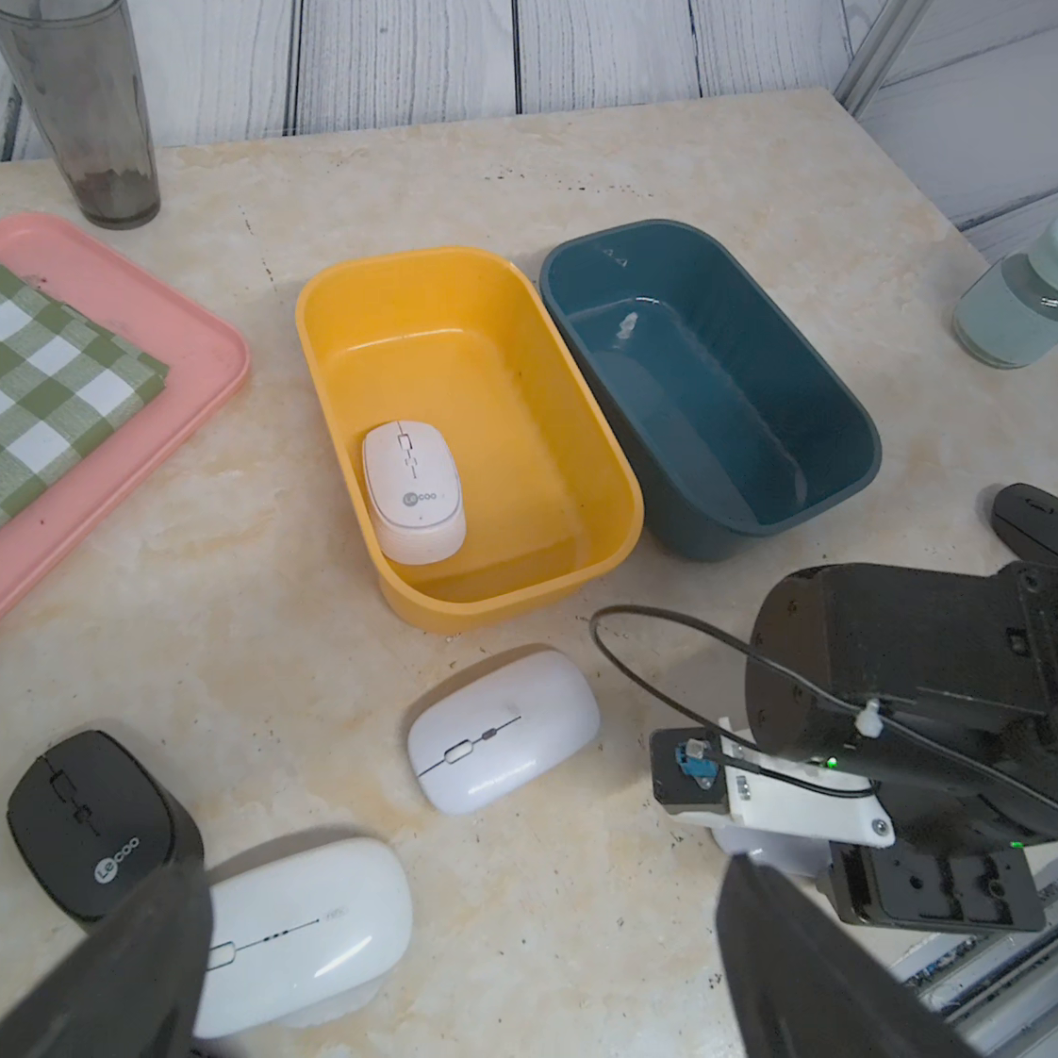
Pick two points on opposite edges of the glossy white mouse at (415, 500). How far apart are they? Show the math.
Actual span ≈ 9.1 cm
Endpoints: (402, 420), (426, 563)
Span in pixels = √((426 - 402)² + (563 - 420)²) = 145 px
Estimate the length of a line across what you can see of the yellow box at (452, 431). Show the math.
Actual span ≈ 16.1 cm
Endpoints: (342, 468), (586, 387)
Span in pixels = √((586 - 342)² + (468 - 387)²) = 257 px
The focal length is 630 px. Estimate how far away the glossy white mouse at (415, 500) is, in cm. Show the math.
Depth = focal length · actual span / span in pixels = 630 · 9.1 / 145 = 39.5 cm
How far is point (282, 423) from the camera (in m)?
0.420
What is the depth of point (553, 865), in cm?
32.8
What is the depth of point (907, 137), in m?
0.723
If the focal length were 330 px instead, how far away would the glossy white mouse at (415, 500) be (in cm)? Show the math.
Depth = focal length · actual span / span in pixels = 330 · 9.1 / 145 = 20.7 cm
